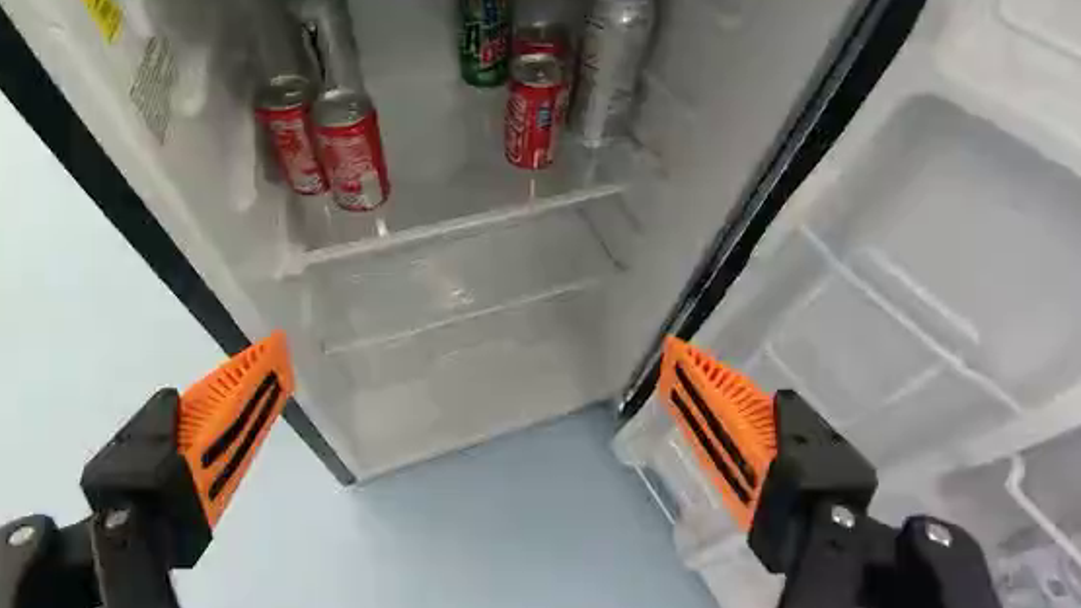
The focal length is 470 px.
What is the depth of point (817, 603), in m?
0.087
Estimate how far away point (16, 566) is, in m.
0.092
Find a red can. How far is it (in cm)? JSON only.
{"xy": [538, 76], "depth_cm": 43.6}
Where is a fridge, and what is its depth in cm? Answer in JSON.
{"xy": [836, 193], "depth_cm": 26.8}
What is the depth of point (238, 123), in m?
0.374
